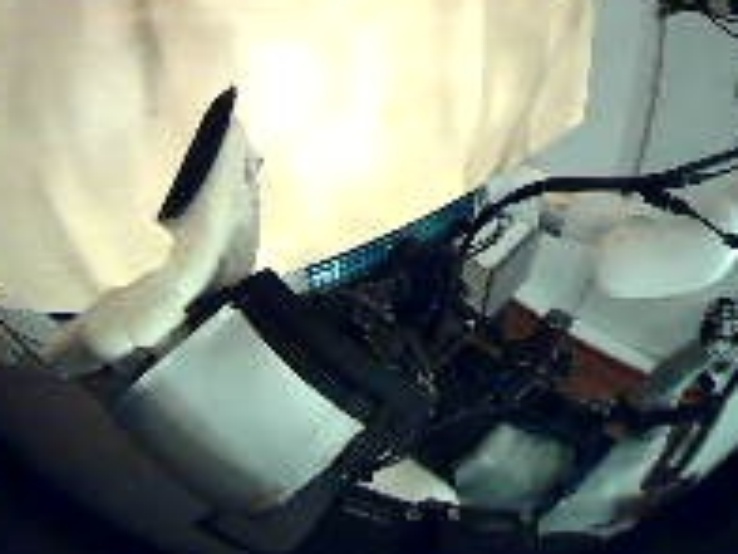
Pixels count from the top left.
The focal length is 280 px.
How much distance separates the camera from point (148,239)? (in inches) 8.6 in
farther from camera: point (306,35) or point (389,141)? point (389,141)
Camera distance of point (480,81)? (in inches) 10.9 in
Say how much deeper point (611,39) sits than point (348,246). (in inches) 9.8 in
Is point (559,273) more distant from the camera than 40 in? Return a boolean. true
